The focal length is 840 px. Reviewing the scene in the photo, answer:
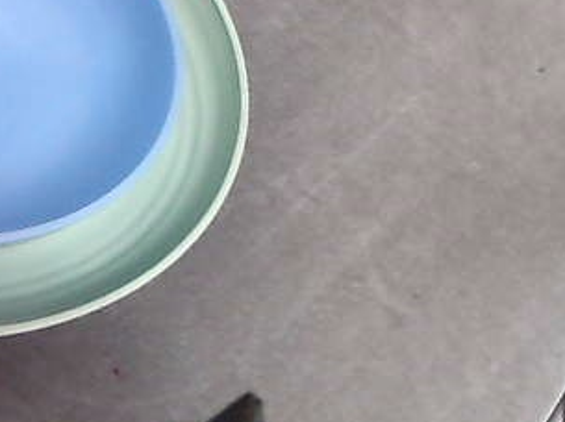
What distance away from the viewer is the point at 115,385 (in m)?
0.315

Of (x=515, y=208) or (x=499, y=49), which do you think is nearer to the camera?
(x=515, y=208)

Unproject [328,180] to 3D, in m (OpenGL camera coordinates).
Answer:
(0.020, 0.014, -0.376)

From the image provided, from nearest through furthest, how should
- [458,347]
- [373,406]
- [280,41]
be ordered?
[373,406], [458,347], [280,41]

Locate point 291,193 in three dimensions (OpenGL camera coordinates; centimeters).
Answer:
(0.4, 0.8, -36.8)

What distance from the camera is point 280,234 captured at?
35.8cm

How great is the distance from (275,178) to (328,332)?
0.233 feet

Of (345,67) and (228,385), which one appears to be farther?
(345,67)

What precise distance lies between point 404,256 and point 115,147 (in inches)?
5.24

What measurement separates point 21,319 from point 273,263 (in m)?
0.106

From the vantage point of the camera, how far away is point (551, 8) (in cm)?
46.7

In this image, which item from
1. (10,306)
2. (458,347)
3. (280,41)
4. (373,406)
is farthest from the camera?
(280,41)

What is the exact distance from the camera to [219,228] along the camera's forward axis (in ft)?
1.154

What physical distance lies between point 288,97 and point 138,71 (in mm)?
83

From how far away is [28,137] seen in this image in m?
0.319

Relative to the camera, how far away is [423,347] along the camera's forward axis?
35.7 centimetres

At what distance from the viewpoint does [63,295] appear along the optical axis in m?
0.290

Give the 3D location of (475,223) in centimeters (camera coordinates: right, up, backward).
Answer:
(9.1, -0.6, -39.1)

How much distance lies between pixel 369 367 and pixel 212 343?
0.214 feet

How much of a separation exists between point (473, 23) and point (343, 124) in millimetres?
109

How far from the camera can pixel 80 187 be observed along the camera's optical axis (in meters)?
0.310

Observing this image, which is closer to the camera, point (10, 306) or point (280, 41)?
point (10, 306)

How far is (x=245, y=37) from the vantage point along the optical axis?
0.391 metres
